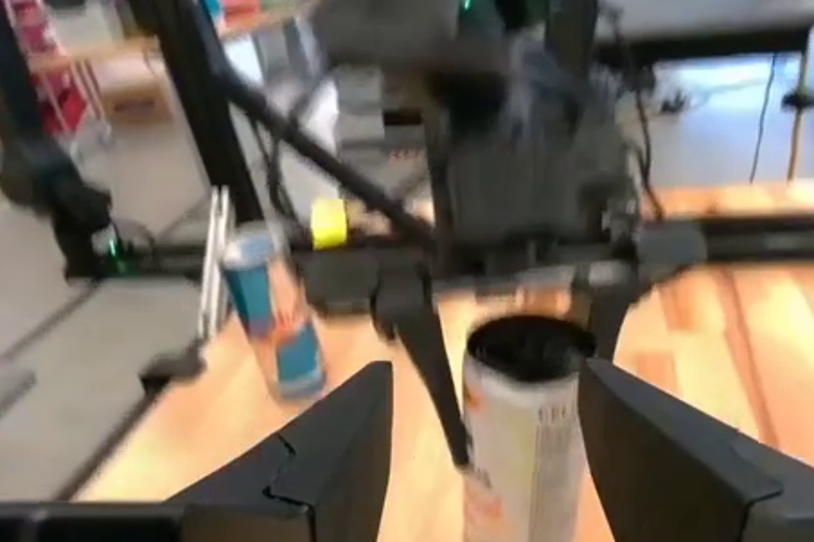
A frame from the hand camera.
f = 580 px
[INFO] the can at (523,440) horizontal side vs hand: right
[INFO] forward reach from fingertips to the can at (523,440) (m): 0.10
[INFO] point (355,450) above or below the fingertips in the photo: below
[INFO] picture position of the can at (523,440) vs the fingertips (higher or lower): lower
